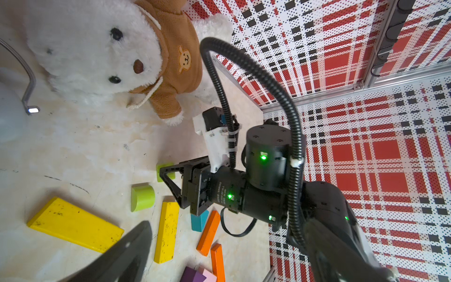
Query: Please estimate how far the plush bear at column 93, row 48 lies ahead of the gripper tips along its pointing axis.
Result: 116 mm
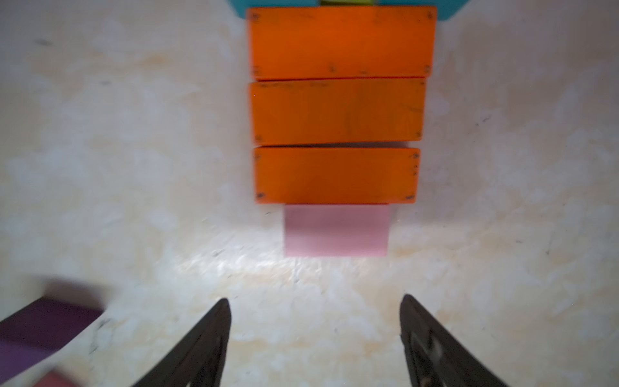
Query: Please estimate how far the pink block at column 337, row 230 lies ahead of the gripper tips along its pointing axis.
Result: 43 mm
